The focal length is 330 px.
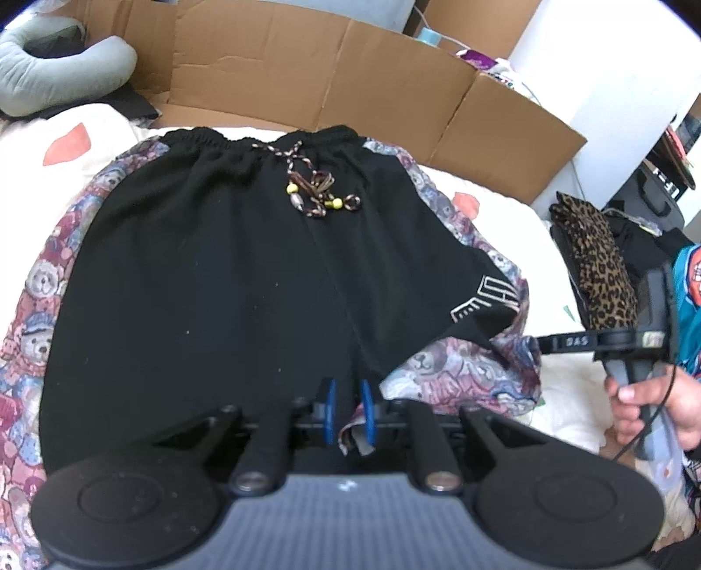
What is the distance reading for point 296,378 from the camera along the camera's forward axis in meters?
0.239

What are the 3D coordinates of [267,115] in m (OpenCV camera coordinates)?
(-0.148, -0.359, 0.512)

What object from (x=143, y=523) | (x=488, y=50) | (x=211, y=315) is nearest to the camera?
(x=143, y=523)

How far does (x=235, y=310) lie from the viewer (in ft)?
0.847

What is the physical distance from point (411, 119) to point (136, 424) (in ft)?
1.861

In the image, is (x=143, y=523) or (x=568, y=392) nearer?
(x=143, y=523)

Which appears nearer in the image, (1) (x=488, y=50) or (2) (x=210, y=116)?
(2) (x=210, y=116)

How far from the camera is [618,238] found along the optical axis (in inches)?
22.50

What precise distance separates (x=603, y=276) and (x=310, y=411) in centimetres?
52.6

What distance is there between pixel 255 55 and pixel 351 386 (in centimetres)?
55.1

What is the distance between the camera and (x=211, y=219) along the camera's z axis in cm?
29.8

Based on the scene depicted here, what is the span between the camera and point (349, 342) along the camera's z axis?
264mm

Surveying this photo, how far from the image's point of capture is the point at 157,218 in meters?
0.282

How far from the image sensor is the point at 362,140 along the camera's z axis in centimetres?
45.1

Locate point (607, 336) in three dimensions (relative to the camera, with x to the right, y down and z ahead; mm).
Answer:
(210, 21, 202)

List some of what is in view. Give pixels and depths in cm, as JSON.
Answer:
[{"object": "shorts", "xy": [210, 272], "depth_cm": 27.1}]

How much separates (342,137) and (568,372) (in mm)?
448

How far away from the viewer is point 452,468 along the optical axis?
0.205 feet
